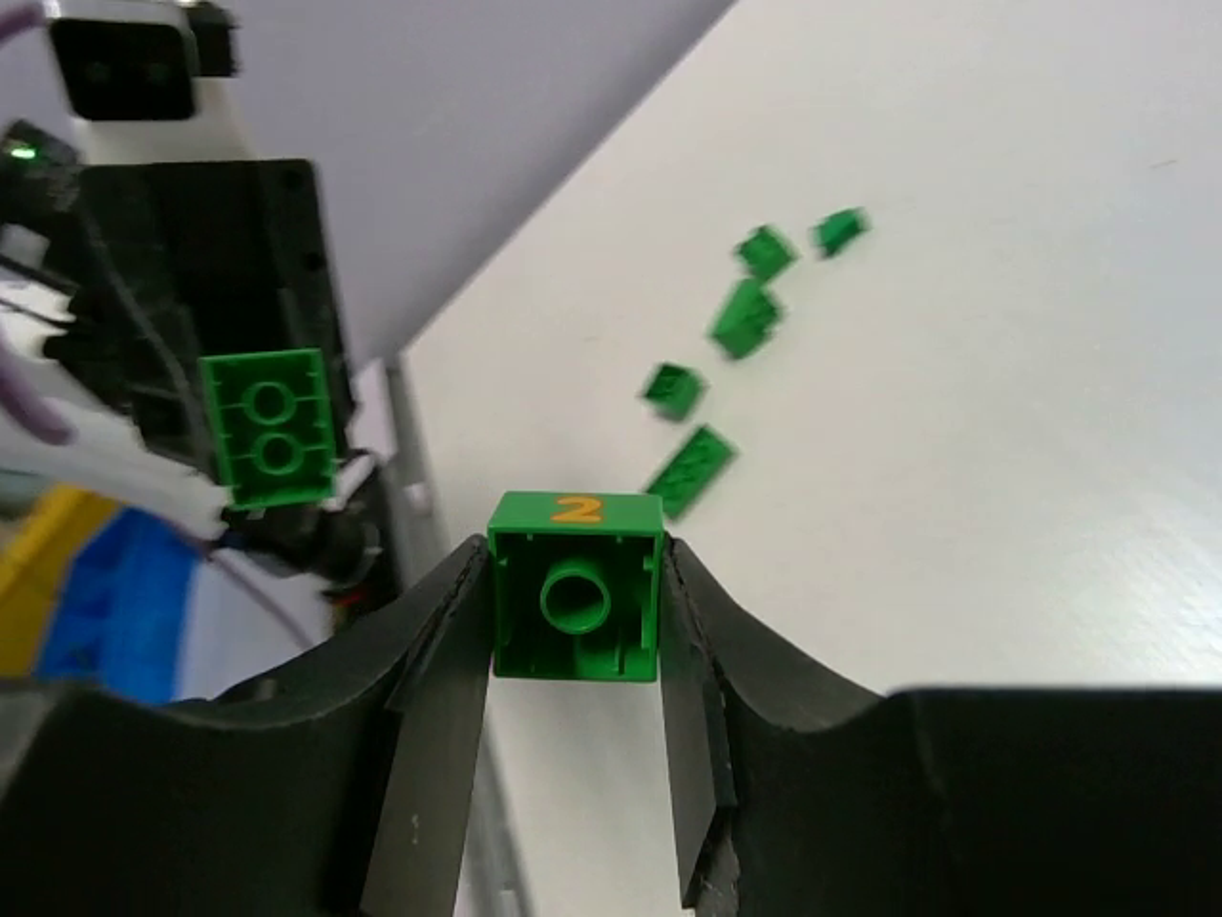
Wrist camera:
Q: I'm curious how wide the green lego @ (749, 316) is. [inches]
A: about 1.9 in
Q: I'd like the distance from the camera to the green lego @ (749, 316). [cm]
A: about 50.5 cm
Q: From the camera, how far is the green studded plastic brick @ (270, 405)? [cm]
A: about 22.5 cm
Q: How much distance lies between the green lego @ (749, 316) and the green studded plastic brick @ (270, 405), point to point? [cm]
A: about 35.3 cm
